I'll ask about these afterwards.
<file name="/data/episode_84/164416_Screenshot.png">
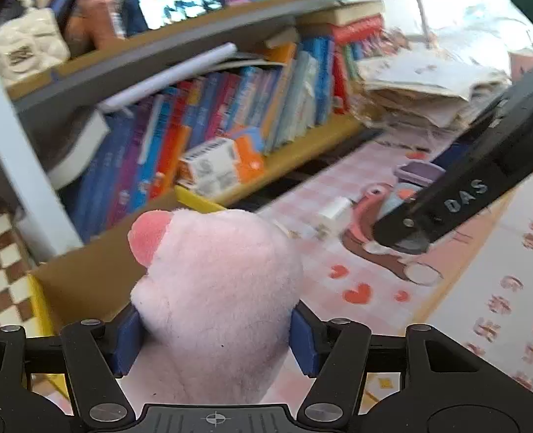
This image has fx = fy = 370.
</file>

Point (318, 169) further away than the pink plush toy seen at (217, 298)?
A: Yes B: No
A
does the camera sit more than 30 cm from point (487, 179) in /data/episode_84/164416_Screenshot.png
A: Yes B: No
B
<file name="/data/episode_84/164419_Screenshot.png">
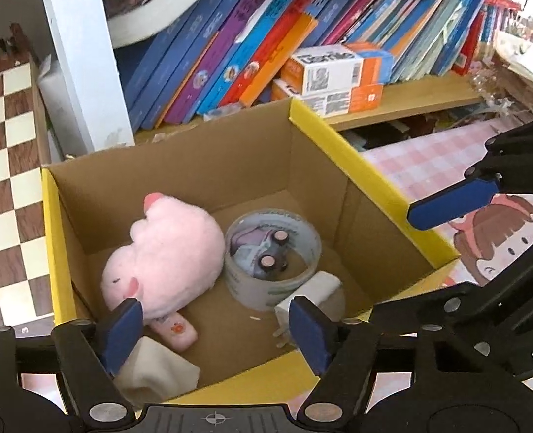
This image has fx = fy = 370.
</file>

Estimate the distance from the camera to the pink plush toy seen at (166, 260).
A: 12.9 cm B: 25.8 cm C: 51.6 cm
B
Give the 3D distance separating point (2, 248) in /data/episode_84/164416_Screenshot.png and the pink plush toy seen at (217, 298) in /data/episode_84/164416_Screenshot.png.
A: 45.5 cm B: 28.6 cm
A
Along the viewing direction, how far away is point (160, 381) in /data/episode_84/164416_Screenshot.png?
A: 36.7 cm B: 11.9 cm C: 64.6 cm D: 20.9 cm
B
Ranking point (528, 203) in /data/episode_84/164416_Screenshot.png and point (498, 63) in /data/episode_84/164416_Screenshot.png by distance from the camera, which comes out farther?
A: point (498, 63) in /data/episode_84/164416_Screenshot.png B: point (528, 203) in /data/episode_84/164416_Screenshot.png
A
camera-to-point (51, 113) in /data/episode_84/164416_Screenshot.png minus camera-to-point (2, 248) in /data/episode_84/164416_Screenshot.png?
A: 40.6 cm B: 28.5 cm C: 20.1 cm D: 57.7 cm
C
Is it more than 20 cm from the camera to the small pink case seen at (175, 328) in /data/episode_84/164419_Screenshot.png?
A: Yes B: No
A
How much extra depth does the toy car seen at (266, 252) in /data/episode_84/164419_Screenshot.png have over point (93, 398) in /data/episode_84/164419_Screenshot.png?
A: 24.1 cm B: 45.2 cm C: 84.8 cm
A
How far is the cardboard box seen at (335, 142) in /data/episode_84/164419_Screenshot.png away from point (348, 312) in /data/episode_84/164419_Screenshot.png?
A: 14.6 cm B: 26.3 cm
A
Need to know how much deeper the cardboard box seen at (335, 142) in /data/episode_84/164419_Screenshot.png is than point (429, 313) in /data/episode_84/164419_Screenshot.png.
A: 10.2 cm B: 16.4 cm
B
